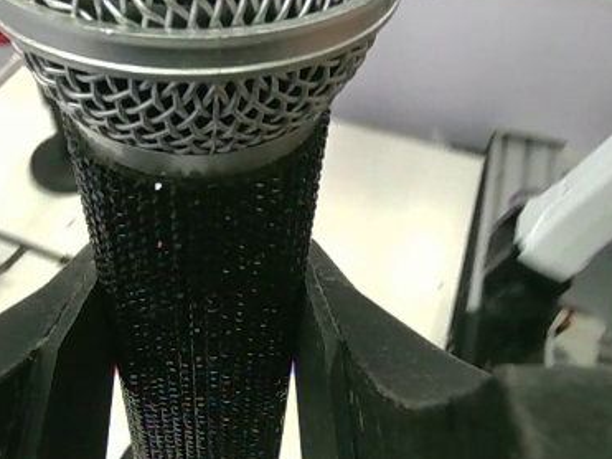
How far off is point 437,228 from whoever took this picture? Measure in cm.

80 cm

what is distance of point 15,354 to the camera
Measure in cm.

8 cm

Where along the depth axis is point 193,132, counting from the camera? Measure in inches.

3 in

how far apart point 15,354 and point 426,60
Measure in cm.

83 cm

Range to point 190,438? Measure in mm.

132 mm

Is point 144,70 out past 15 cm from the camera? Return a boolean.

False

